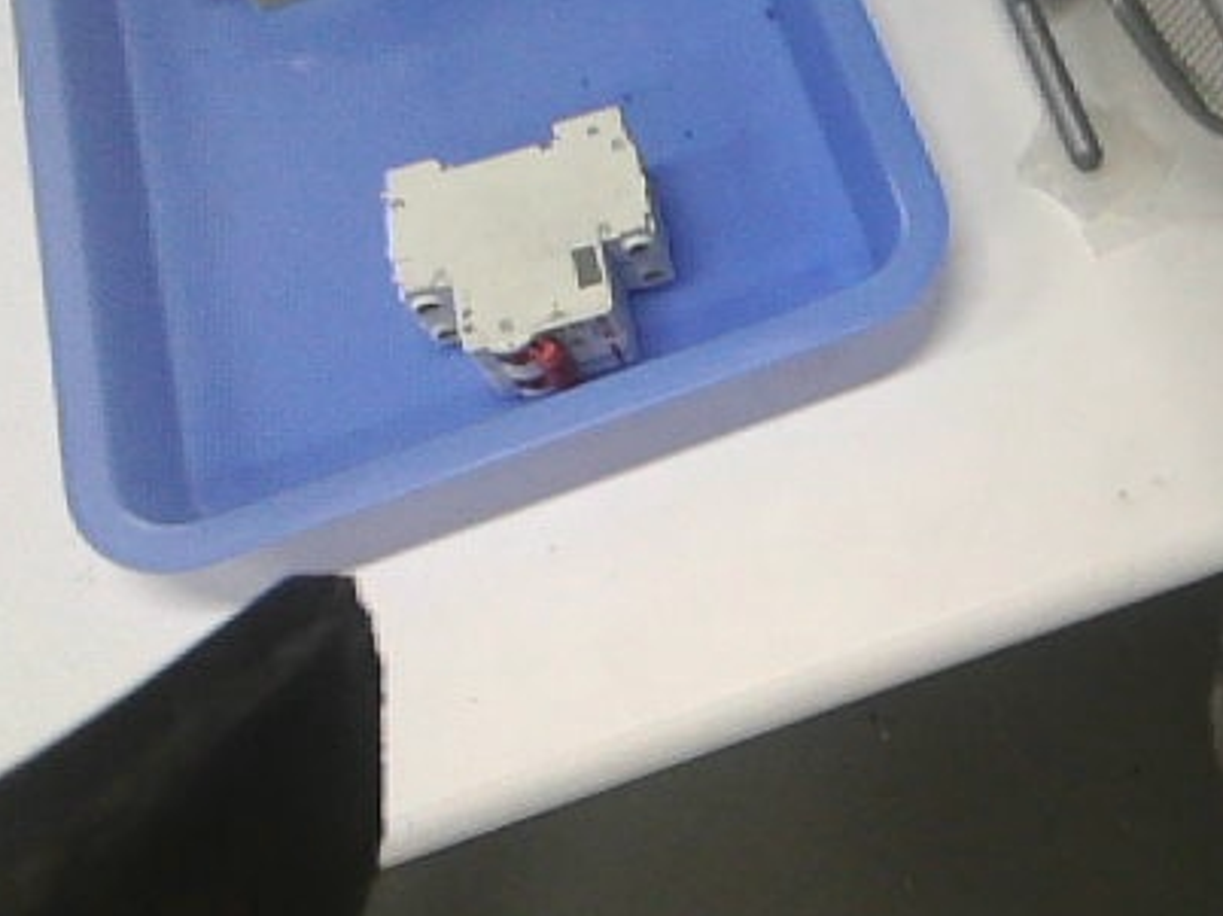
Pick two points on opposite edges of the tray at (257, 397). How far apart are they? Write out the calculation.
Actual size ~ 26.5 cm
Opposite edges: (31, 151), (865, 15)
Size in pixels = sqrt((865 - 31)**2 + (151 - 15)**2) = 845 px
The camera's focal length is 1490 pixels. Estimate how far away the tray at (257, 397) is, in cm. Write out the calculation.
Distance = focal length * actual size / size in pixels = 1490 * 26.5 / 845 = 46.7 cm
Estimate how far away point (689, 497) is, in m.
0.427
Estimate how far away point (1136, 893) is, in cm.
111.5
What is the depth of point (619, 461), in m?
0.430
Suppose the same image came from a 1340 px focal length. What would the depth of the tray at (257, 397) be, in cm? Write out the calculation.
Distance = focal length * actual size / size in pixels = 1340 * 26.5 / 845 = 42.0 cm
